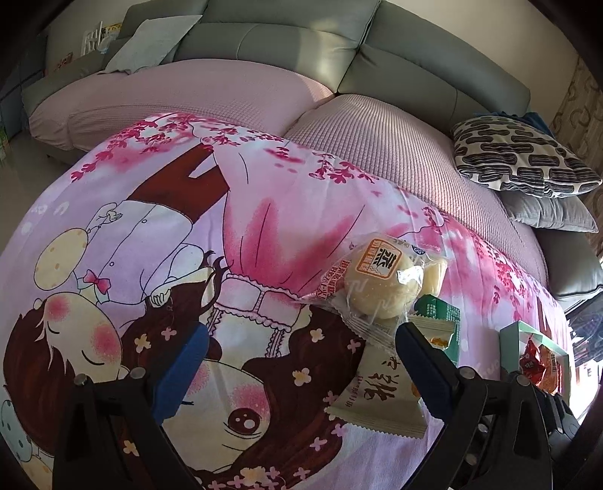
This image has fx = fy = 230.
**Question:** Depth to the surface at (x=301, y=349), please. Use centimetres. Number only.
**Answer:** 14.7

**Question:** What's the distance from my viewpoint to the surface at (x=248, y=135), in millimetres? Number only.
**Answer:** 272

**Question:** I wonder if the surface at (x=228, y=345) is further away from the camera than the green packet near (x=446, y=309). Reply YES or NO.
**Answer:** NO

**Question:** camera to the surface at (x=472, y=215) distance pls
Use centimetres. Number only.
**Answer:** 33.2

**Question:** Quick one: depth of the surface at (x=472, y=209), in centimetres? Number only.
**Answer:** 33.5

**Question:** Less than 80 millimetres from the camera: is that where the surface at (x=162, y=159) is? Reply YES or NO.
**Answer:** NO

